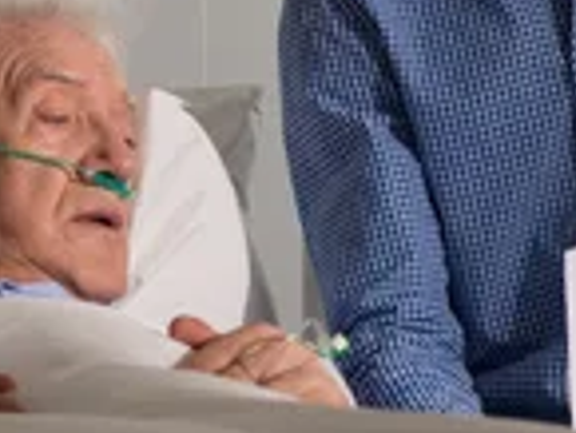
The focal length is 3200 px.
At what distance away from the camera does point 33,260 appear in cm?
256

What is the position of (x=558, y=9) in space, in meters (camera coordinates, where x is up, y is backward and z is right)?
(0.16, -2.50, 0.21)

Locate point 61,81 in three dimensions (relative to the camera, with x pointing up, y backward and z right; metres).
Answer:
(0.11, -2.60, -0.18)

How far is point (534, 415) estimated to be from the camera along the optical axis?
97.9 inches

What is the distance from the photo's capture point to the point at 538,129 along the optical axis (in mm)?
2489

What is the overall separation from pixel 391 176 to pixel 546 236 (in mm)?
131

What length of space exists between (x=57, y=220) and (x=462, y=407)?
0.38 metres

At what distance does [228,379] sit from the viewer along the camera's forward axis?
6.59ft

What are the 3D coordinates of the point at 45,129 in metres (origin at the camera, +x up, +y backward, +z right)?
(0.07, -2.59, -0.19)

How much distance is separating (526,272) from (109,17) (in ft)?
1.53

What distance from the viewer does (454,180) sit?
2.48 metres

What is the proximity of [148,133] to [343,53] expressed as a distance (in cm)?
31

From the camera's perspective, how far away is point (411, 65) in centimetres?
249

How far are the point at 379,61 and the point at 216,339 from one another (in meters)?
0.35

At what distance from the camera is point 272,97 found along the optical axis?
3613mm

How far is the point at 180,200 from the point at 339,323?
35cm

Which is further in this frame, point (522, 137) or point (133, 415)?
point (522, 137)

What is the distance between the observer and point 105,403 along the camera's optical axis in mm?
1883

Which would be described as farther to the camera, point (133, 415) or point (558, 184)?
point (558, 184)

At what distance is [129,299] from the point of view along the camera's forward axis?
270 cm
